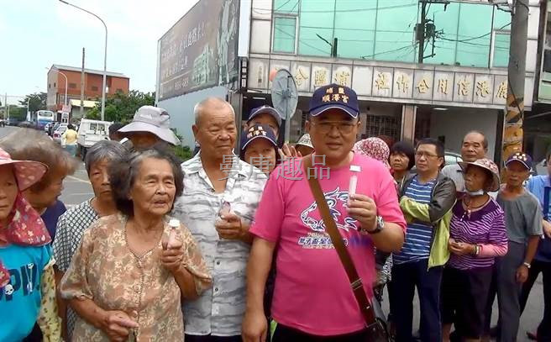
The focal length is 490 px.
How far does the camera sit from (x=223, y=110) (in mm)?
2414

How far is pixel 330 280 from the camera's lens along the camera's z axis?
6.96ft

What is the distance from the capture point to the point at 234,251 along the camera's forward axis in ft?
7.75

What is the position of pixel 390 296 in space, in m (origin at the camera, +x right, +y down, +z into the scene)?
(0.99, 1.08, 4.22)

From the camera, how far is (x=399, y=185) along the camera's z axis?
4059mm

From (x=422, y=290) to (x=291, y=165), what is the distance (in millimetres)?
1948

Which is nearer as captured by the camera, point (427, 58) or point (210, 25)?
point (427, 58)

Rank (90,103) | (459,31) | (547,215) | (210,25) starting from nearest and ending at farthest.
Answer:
(547,215)
(459,31)
(210,25)
(90,103)

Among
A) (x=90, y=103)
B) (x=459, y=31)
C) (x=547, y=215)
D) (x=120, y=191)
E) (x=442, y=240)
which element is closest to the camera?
(x=120, y=191)

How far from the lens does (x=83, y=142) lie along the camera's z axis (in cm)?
1998

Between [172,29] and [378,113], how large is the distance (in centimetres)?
2051

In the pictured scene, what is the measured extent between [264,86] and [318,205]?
14.6m

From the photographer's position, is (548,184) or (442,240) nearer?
(442,240)

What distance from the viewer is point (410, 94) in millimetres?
16359

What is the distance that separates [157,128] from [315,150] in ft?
3.85

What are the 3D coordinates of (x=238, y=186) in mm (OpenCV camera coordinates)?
(-187, 76, 2449)

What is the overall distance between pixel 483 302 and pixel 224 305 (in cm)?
238

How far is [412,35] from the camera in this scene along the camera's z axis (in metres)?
16.0

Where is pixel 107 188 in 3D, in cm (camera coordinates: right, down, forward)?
(-85, 9, 246)

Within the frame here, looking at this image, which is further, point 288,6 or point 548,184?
point 288,6

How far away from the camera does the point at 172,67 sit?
32.6 meters

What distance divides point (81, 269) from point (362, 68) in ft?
49.6

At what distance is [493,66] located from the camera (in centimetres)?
1623
